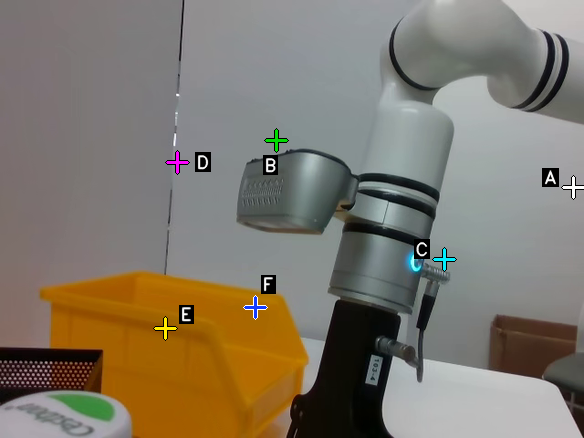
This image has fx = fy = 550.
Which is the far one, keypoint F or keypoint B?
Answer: Keypoint B
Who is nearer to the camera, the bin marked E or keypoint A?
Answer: The bin marked E
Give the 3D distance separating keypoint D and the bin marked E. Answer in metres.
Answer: 0.50 m
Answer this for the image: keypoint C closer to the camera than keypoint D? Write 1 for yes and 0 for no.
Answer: 0
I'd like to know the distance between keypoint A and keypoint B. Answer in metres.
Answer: 2.08 m
